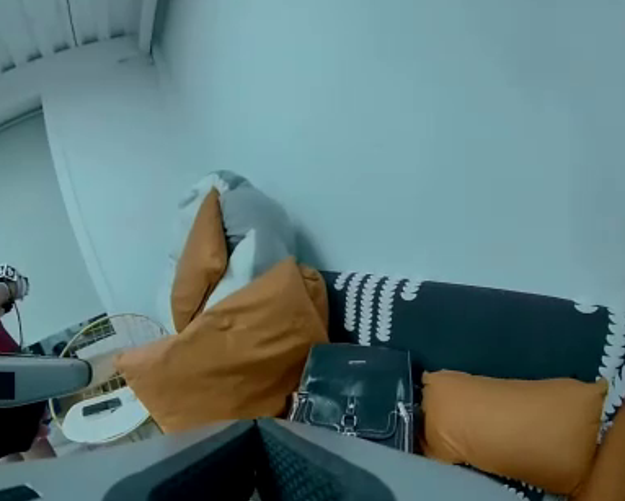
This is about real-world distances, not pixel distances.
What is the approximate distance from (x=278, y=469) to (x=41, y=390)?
0.149 m

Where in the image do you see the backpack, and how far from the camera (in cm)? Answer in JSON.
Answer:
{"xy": [354, 390], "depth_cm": 46.8}

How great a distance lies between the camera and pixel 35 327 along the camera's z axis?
3.700ft

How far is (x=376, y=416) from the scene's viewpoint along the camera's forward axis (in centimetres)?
40.8

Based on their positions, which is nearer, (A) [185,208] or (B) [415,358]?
(B) [415,358]

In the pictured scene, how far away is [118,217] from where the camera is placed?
150.0 cm

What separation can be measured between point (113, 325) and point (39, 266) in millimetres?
801

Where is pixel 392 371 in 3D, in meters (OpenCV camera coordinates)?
(0.184, 0.255, 0.502)

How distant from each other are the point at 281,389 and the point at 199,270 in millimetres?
416

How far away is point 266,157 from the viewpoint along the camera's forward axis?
1.024 m

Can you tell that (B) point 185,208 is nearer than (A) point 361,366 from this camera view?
No

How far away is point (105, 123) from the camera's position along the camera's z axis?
1.458 m

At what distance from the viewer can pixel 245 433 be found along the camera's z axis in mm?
83

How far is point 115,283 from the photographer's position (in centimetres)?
145.6

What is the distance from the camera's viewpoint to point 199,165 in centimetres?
163.2

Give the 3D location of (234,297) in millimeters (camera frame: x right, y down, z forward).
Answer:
(-190, 114, 574)

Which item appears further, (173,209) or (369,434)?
(173,209)

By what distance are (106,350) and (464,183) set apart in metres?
1.803
